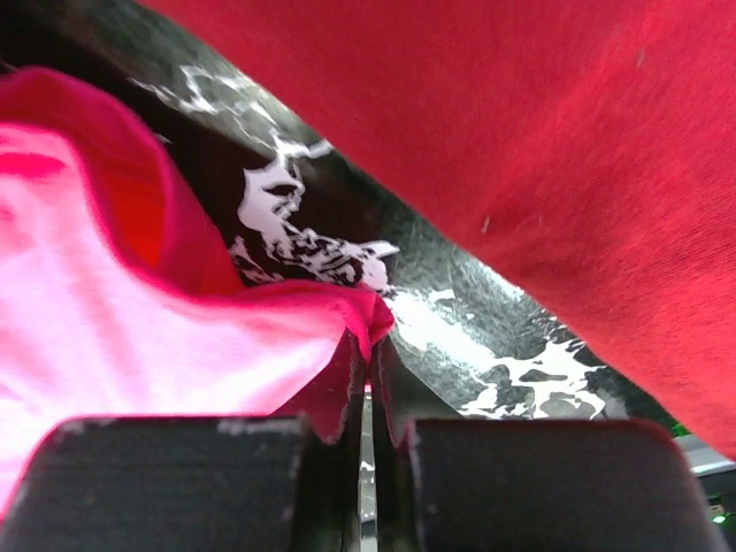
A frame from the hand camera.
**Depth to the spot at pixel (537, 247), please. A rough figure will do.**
10 centimetres.

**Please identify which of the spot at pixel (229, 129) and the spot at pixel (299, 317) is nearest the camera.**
The spot at pixel (229, 129).

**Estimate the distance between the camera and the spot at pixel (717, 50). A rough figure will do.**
7 centimetres.

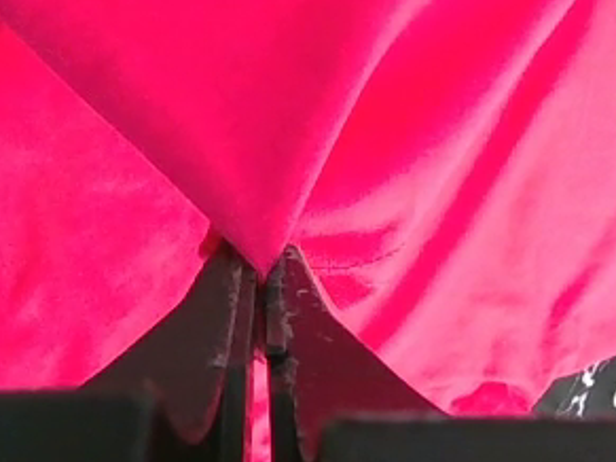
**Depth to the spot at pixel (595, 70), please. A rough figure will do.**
32 centimetres.

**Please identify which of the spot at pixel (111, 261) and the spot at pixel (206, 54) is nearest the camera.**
The spot at pixel (206, 54).

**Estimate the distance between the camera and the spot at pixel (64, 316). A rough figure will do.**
26 centimetres.

